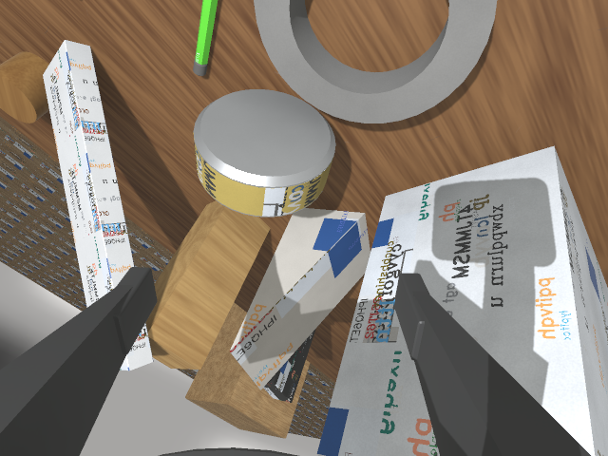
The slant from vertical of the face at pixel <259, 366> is 24 deg.
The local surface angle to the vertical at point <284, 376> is 0 deg.
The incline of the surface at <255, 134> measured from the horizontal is 90 deg.
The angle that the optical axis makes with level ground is 37 deg.
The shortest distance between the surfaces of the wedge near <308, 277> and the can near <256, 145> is 6.4 cm.
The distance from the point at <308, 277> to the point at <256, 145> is 11.8 cm.
